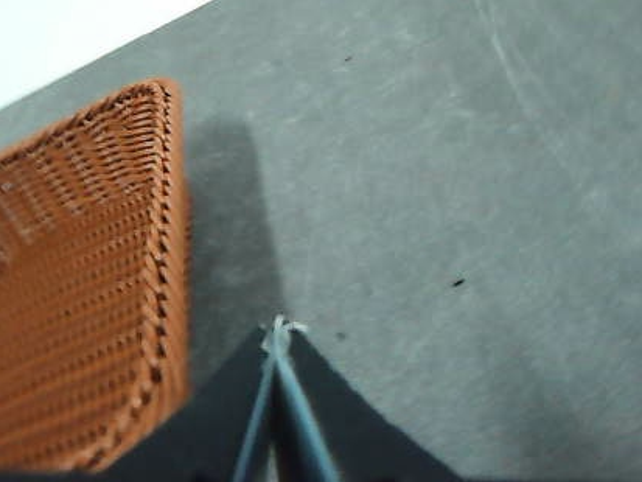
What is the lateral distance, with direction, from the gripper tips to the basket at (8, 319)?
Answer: left 152 mm
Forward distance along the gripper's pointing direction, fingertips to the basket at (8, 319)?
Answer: around 228 mm
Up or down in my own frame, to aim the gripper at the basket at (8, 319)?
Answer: down
